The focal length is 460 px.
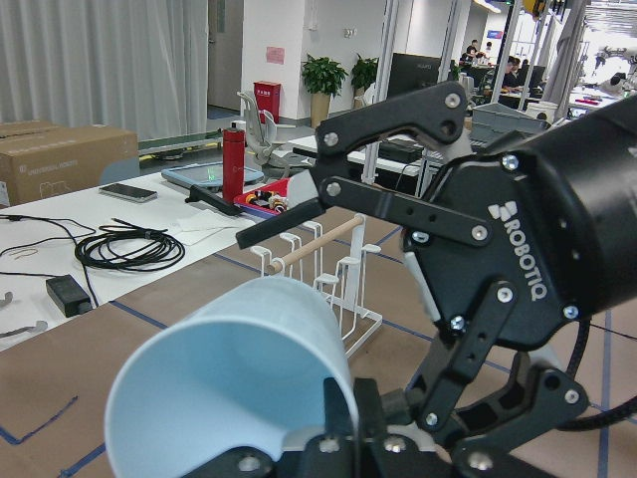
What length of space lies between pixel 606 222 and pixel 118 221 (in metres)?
1.21

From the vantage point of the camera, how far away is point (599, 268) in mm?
164

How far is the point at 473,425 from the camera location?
197 mm

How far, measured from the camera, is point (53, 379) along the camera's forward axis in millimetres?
579

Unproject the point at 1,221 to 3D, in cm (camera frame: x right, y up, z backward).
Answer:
(-79.4, 4.8, -114.3)

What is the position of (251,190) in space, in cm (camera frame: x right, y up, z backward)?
(-21.7, 15.7, -144.1)

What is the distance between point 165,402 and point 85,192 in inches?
54.97

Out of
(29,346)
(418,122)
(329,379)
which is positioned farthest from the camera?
(29,346)

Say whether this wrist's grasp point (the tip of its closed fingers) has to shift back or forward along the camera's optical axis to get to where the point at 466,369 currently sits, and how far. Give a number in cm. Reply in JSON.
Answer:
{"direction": "forward", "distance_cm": 2.1}

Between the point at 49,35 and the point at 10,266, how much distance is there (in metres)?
3.06

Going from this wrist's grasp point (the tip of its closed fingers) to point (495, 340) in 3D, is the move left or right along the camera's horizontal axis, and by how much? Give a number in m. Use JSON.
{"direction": "right", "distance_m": 0.055}

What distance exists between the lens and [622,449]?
0.57m

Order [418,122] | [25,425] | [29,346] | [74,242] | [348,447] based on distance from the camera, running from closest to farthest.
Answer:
[348,447], [418,122], [25,425], [29,346], [74,242]

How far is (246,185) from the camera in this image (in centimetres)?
155.0

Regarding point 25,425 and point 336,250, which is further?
point 336,250

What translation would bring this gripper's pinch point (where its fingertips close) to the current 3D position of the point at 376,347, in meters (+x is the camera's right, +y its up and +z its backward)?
(0.074, -0.107, -0.553)

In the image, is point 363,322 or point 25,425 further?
point 363,322

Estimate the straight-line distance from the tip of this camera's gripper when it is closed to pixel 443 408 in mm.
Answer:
46

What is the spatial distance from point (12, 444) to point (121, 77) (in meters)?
3.94

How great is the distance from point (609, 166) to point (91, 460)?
0.53 meters

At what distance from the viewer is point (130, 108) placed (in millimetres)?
3997

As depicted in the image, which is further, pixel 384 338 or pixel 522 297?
pixel 384 338

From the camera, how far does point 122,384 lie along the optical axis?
149mm

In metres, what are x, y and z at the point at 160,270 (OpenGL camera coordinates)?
(-0.350, -0.064, -1.009)

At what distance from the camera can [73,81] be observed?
3512 millimetres

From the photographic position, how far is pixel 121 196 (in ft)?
4.48

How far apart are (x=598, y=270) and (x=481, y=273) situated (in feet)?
0.13
